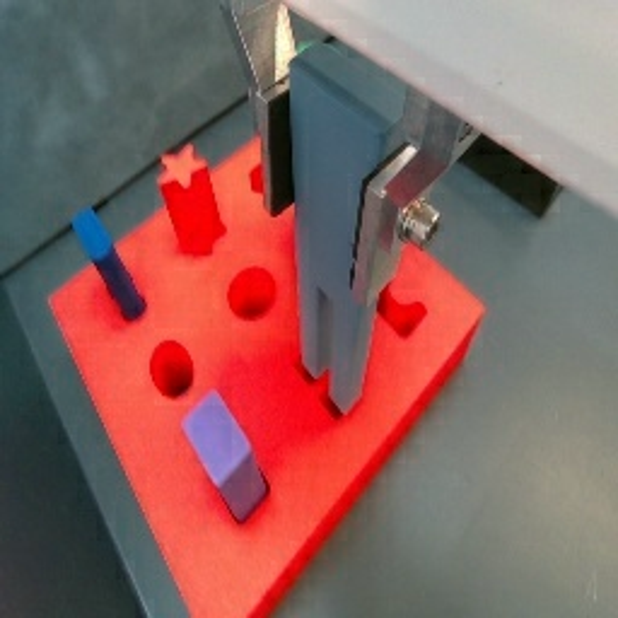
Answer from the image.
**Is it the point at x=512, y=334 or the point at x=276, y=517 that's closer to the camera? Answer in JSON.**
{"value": "point at x=276, y=517"}

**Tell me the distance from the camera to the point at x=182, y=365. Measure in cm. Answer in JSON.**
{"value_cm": 28.0}

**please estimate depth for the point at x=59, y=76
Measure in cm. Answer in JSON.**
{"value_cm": 37.5}

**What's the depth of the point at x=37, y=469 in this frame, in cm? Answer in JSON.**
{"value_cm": 24.3}

